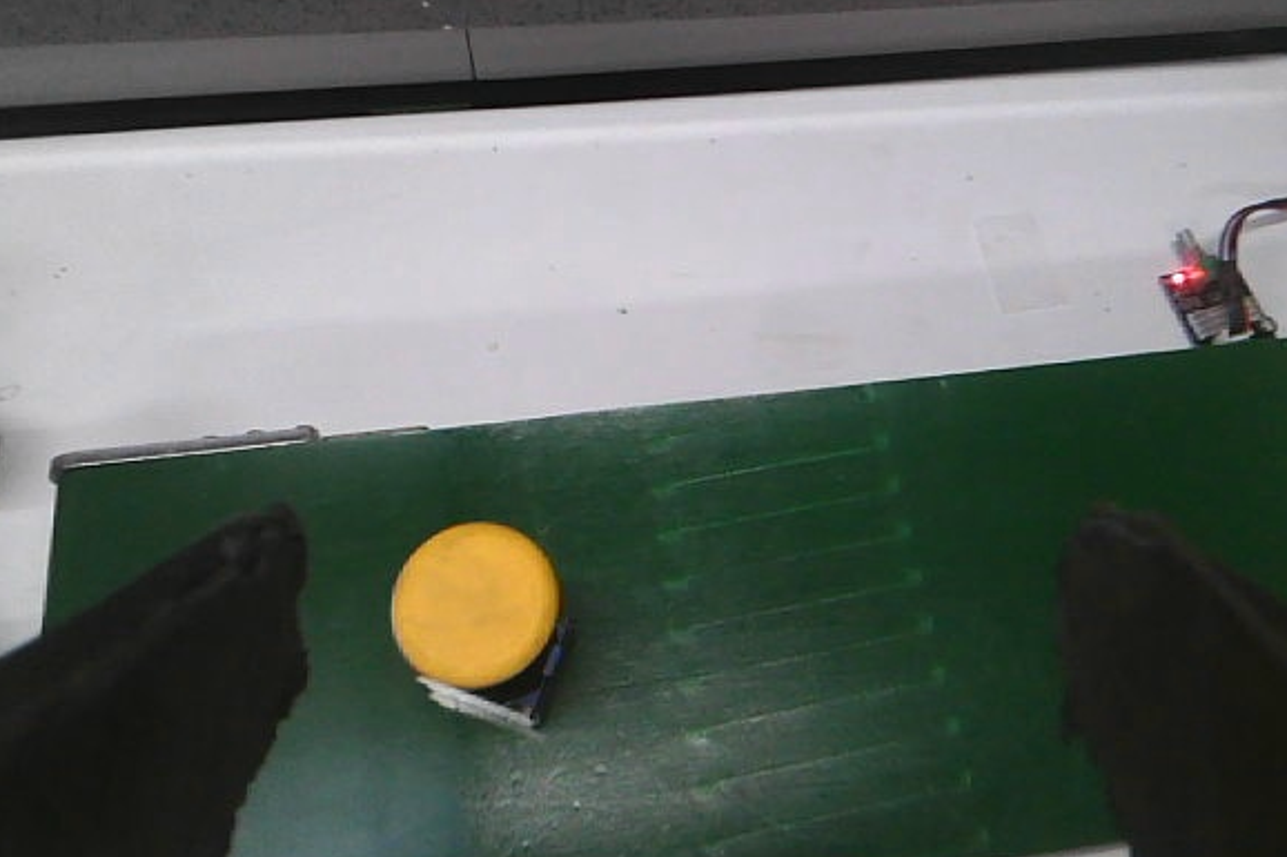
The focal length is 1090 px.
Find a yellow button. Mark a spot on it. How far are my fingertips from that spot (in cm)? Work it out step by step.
Where the fingertips would meet: at (686, 651), depth ~ 11.6 cm
Yellow button: at (477, 590), depth ~ 25.3 cm
Forward = object depth - fingertip depth = 25.3 - 11.6 = 13.7 cm
Right of the fingertips ~ -4.9 cm
Down from the fingertips ~ 2.5 cm
Straight-line distance = sqrt(forward**2 + right**2 + down**2) = sqrt(13.7**2 + (-4.9)**2 + 2.5**2) = 14.8 cm
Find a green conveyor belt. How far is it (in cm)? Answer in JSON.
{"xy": [809, 695], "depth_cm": 32.3}
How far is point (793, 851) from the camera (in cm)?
30.4
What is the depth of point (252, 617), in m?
0.097
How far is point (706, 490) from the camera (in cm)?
34.8
